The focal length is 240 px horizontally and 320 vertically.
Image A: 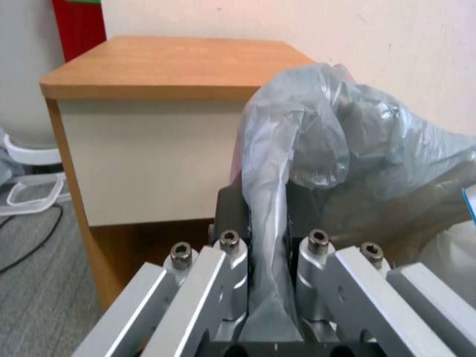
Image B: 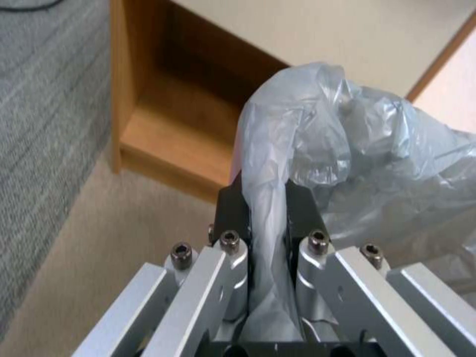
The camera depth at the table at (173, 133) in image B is 46 cm.
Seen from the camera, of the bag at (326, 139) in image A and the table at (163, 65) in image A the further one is the table.
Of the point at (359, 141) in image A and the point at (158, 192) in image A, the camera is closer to the point at (359, 141) in image A.
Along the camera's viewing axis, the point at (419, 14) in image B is 25 cm out.
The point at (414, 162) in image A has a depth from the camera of 14 cm.
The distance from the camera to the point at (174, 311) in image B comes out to 7 cm.
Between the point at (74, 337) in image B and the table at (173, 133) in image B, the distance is 28 cm.
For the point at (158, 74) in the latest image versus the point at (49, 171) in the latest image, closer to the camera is the point at (49, 171) in the latest image.
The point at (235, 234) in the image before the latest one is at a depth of 9 cm.
